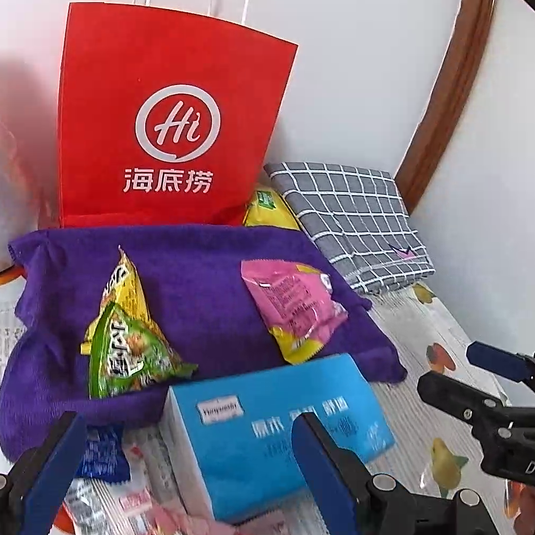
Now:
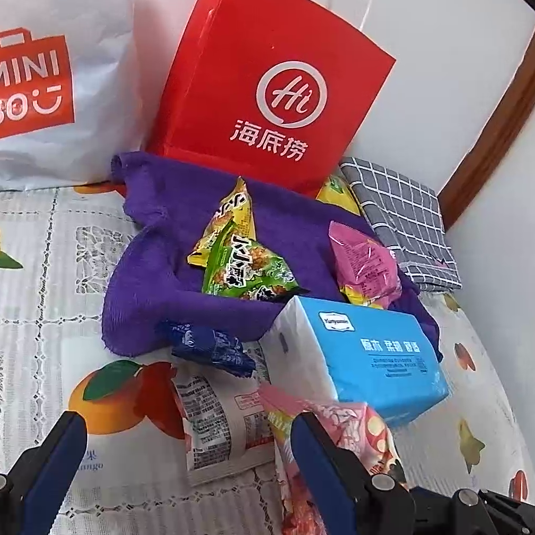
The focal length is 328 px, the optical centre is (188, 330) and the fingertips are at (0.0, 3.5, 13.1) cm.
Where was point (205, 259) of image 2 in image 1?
[91, 350]
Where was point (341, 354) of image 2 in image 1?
[222, 452]
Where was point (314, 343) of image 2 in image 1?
[188, 445]
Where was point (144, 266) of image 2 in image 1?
[23, 381]
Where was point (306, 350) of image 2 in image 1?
[184, 450]
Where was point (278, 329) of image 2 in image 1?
[166, 418]
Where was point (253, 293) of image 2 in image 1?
[142, 379]
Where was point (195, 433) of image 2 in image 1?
[85, 534]
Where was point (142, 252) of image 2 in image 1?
[21, 365]
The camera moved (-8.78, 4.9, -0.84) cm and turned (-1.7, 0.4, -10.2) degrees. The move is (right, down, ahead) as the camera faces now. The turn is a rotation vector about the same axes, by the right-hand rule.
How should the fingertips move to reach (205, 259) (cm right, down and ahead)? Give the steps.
In image 1: (91, 350)
Lens distortion: small
Without the rotation = (91, 350) rotated by (1.7, -0.4, 10.2) degrees = (87, 323)
Shift in x = 87 - 205 = -118 px
Pixels from centre = 87 - 188 = -101 px
Depth = (focal length * move right - pixels from centre * move ahead) / shift = (328 * (-8.78) - (-101) * (-0.84)) / (-118) = (-2879.84 - 84.84) / (-118) = -2964.68 / (-118) = 25.1 cm
Right of the camera = (x - centre x) * depth / focal length = (205 - 188) * 25.1 / 328 = 1.3 cm
Down from the camera = (y - centre y) * depth / focal length = (259 - 330) * 25.1 / 328 = -5.4 cm
Offset = (right, down, depth) - fingertips = (1.3, -5.4, 25.1) - (0.0, 3.5, 13.1) = (1.3, -8.9, 12.0) cm
If I closed now, would that point be between the fingertips? no
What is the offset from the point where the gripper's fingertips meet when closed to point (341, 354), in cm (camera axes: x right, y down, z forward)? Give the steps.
In image 1: (222, 452)
Lens distortion: too large to triangulate
Depth ≈ 18.3 cm
Right of the camera ≈ 9.3 cm
Down from the camera ≈ 1.4 cm
Offset = (right, down, depth) - fingertips = (9.3, 1.4, 18.3) - (0.0, 3.5, 13.1) = (9.3, -2.1, 5.2) cm
If I closed now, would that point be between the fingertips? no
